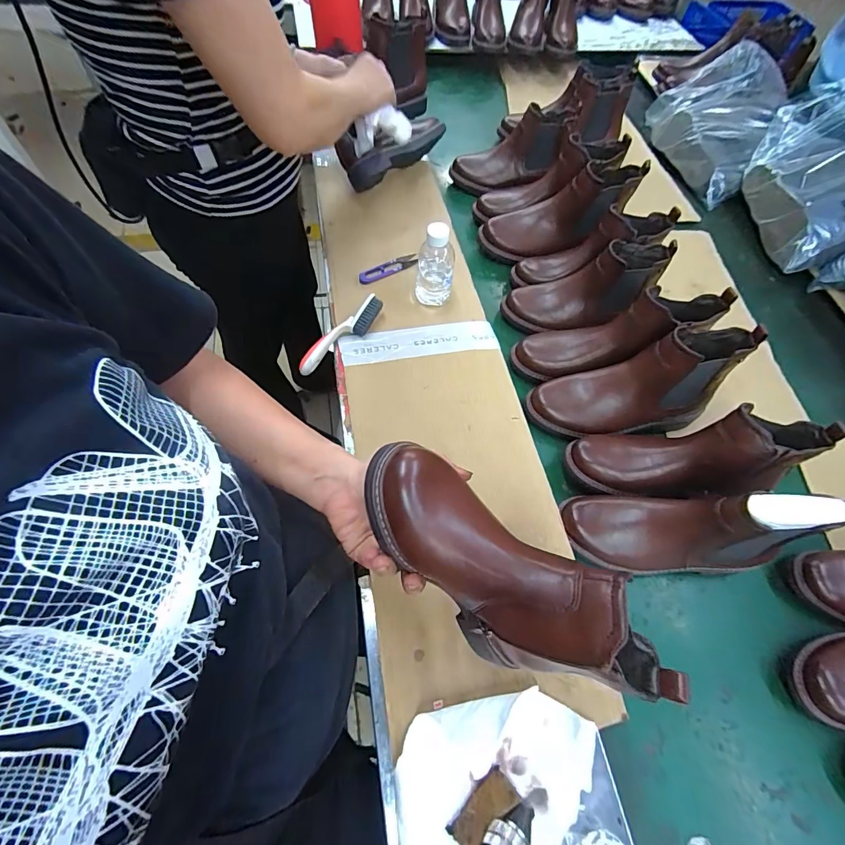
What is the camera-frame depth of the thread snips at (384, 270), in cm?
73.9
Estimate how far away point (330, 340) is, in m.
0.631
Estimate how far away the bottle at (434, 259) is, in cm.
65.4
